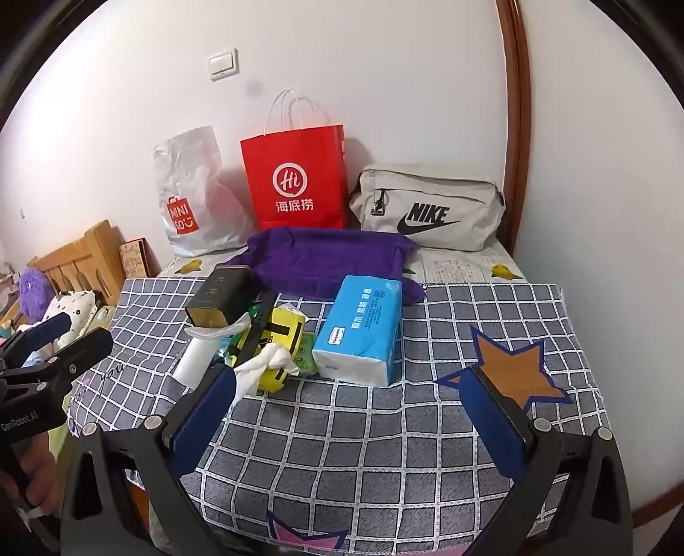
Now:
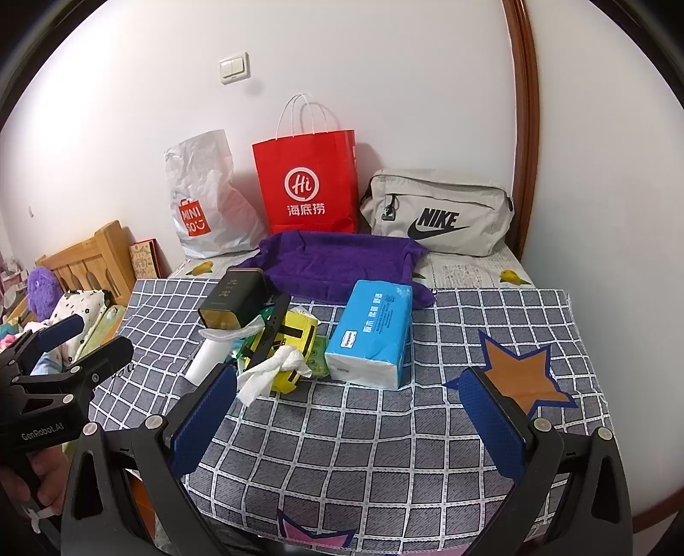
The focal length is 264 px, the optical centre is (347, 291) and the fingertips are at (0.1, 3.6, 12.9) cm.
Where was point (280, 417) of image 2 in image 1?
[268, 416]
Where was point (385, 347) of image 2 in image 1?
[374, 343]
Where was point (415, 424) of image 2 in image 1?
[406, 423]
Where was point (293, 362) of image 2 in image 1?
[279, 360]
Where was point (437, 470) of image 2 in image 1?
[430, 469]
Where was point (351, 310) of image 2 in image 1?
[339, 306]
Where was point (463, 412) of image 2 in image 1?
[455, 409]
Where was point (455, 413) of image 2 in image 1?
[447, 410]
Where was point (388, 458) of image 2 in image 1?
[379, 458]
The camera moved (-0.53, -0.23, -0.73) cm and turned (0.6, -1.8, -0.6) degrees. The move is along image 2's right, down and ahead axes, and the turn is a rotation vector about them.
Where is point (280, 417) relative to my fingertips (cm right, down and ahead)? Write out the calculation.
Match in image 1: (268, 416)
Lens distortion: too large to triangulate
Depth by eye ~ 28.9 cm
Right of the camera ~ -8.2 cm
Down from the camera ~ 15.5 cm
From the fingertips = (right, down, depth) - fingertips = (-8.2, 15.5, 28.9) - (0.1, 3.6, 12.9) = (-8.3, 11.9, 16.0) cm
Would closing now pinch that exact spot? no
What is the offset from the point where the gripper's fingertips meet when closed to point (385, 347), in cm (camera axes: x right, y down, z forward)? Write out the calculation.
Match in image 1: (374, 343)
Lens distortion: small
Without the rotation = (374, 343) rotated by (-0.6, 1.8, 0.6) degrees = (382, 346)
Parallax in x = 382 - 385 = -3 px, too small to triangulate
Depth by eye ~ 30.0 cm
Right of the camera ~ 4.4 cm
Down from the camera ~ 6.6 cm
From the fingertips = (right, down, depth) - fingertips = (4.4, 6.6, 30.0) - (0.1, 3.6, 12.9) = (4.3, 3.0, 17.1) cm
Would closing now pinch that exact spot? no
